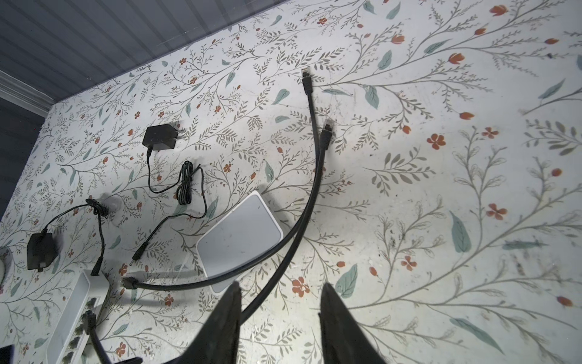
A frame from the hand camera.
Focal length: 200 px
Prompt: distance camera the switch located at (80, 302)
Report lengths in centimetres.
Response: about 27.8 centimeters

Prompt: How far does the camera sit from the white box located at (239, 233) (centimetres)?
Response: about 24.1 centimeters

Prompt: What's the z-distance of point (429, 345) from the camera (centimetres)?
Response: about 17.1 centimeters

